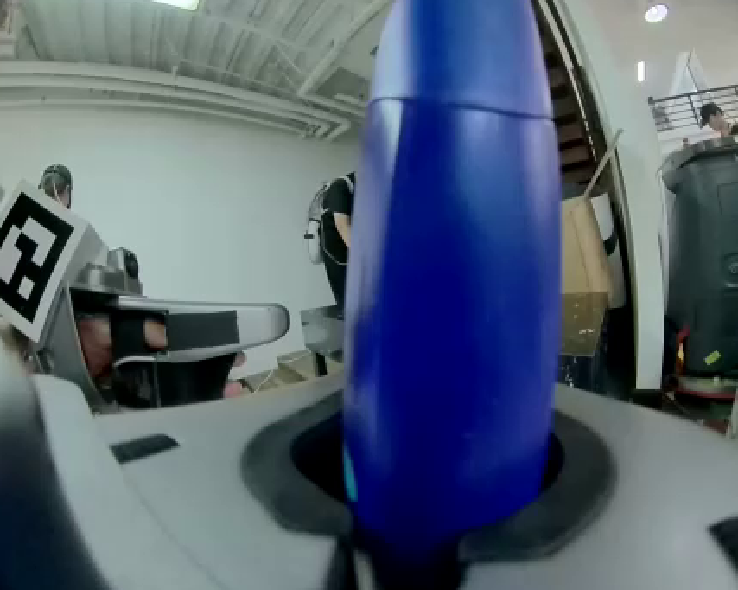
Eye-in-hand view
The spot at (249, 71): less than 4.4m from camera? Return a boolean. true
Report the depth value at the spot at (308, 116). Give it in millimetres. around 2410mm
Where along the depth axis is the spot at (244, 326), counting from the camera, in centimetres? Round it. around 16cm
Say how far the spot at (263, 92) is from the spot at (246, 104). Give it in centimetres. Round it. around 35cm
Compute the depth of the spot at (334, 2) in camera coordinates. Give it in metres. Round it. around 1.20m
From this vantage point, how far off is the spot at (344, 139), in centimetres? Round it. around 300cm
